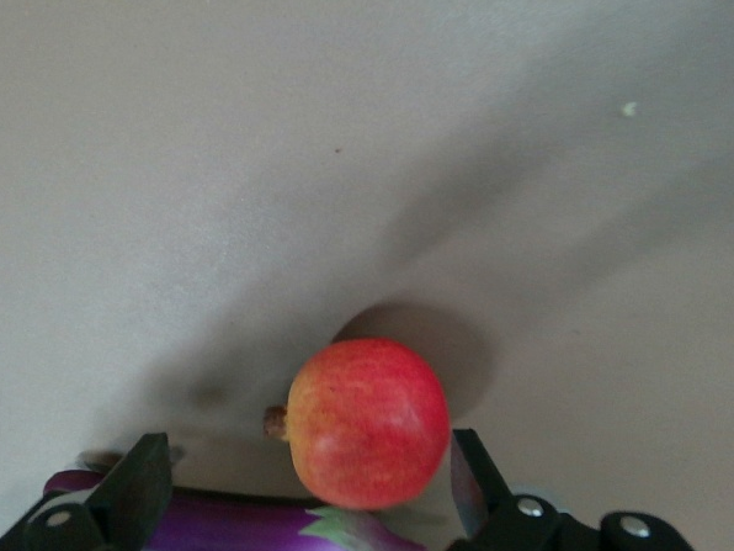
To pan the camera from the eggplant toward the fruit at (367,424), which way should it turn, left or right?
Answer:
right
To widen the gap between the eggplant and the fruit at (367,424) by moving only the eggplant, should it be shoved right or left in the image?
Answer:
left
